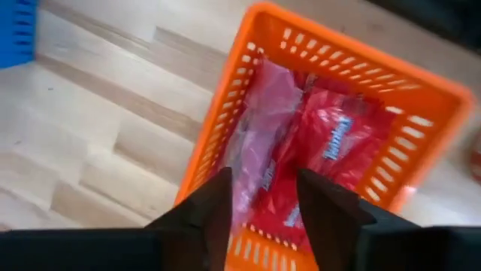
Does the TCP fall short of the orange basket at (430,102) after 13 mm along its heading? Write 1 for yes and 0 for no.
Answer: 1
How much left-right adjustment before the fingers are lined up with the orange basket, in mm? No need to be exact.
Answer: right: 82 mm
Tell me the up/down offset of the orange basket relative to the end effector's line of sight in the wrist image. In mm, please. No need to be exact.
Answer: up: 29 mm
